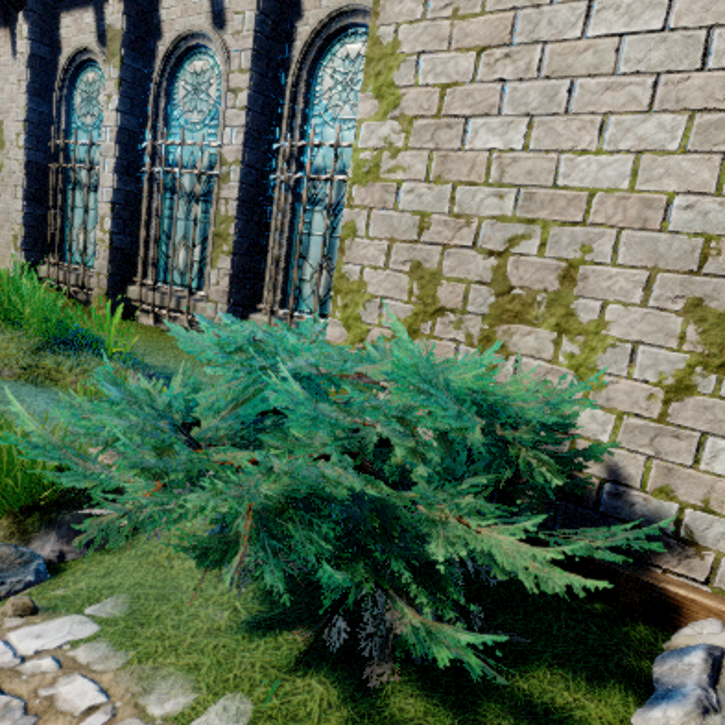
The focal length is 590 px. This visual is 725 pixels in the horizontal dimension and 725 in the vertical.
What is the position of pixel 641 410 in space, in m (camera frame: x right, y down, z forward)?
(1.46, 0.26, 3.11)

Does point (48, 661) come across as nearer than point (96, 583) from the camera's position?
Yes

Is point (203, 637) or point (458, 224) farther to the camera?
point (458, 224)

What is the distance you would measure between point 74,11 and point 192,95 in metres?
3.75

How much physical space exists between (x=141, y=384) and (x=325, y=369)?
106cm

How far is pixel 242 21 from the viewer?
808 centimetres

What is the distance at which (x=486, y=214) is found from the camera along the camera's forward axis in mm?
3550

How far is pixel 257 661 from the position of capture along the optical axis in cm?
240

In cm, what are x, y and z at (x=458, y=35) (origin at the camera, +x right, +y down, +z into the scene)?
(57, -194, 360)

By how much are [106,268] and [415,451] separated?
9.16m

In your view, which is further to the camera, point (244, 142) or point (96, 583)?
point (244, 142)

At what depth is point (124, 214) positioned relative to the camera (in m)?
10.2

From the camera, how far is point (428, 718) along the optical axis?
6.95 feet

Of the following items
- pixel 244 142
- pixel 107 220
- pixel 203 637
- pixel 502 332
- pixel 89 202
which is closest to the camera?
pixel 203 637

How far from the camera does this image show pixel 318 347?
135 inches

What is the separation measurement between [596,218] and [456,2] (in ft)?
5.20

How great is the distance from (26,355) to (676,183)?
20.5 feet

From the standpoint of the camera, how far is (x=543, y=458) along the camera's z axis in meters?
2.66

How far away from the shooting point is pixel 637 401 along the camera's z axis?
3.12m

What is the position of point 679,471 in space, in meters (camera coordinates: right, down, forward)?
(1.62, 0.56, 3.02)

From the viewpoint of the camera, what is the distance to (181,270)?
984cm

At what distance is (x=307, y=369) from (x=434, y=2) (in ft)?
8.03

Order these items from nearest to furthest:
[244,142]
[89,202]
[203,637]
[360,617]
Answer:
1. [203,637]
2. [360,617]
3. [244,142]
4. [89,202]
